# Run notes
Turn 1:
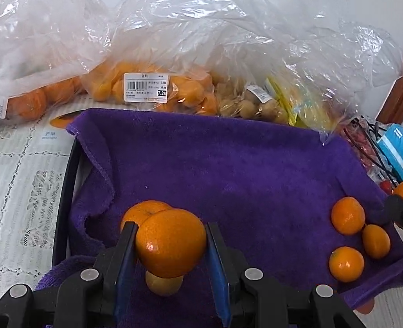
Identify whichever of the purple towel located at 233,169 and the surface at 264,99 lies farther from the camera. the surface at 264,99
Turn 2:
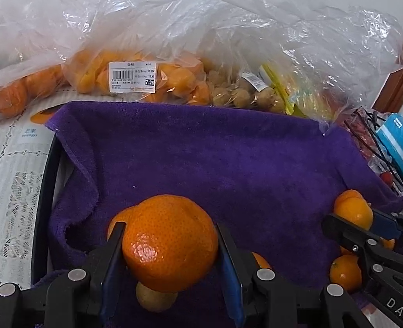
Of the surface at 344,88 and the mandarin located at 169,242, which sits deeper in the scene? the surface at 344,88
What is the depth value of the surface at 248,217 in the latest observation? 0.191 m
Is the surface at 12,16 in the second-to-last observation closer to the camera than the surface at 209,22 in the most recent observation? yes
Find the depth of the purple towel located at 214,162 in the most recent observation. 0.225 m
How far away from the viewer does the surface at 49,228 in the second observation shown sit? 0.115 m
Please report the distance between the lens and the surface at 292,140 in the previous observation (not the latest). 0.290 m
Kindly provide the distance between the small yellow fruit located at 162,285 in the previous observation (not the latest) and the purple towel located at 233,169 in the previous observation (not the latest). 0.146 m
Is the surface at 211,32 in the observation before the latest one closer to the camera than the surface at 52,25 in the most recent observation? no
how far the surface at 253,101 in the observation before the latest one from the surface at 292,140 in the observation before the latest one 0.074 m
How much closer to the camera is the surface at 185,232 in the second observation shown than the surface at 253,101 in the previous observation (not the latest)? 0.224 m
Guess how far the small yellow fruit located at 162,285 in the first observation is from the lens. 0.129 m
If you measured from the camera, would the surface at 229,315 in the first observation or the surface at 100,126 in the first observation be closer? the surface at 229,315 in the first observation
